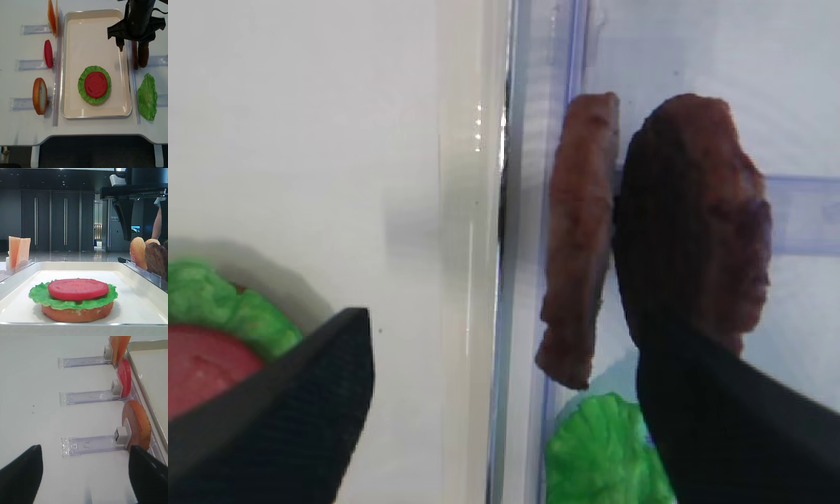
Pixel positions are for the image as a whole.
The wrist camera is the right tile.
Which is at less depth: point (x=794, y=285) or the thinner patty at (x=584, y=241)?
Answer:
The thinner patty at (x=584, y=241).
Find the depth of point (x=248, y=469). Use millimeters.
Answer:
About 66 mm.
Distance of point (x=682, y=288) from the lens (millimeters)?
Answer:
About 139 mm.
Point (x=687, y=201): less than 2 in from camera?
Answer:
Nope.
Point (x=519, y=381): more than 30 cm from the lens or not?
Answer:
Nope.
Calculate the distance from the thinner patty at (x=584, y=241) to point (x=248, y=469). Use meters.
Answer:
About 0.084 m.
